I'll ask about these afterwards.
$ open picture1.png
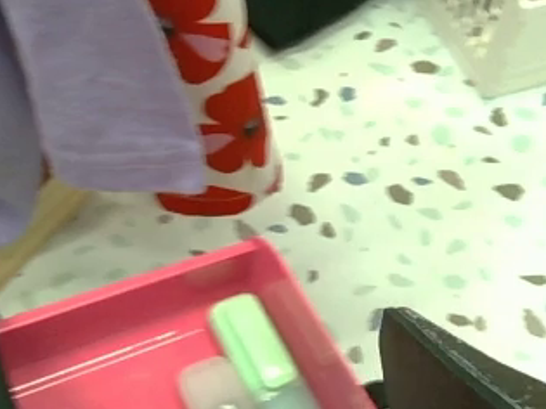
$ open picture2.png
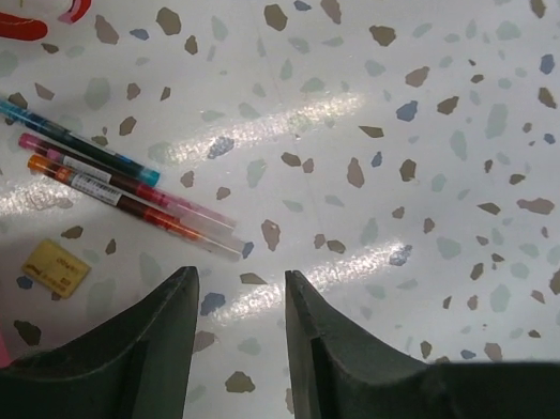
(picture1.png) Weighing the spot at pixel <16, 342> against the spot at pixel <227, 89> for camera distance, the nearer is the spot at pixel <16, 342>.
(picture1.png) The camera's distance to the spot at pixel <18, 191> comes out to thirty-four centimetres.
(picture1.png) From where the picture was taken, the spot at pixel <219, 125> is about thirty-one centimetres away.
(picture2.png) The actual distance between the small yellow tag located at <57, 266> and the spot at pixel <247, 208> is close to twelve centimetres.
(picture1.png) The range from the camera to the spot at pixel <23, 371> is twenty-five centimetres.
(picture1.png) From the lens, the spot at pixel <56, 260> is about forty-three centimetres away.
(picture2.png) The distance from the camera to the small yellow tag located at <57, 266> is twenty-four centimetres.
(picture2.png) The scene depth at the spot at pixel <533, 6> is thirty-two centimetres.
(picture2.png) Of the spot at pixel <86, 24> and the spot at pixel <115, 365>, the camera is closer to the spot at pixel <115, 365>.
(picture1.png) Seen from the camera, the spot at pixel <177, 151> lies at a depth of twenty-five centimetres.
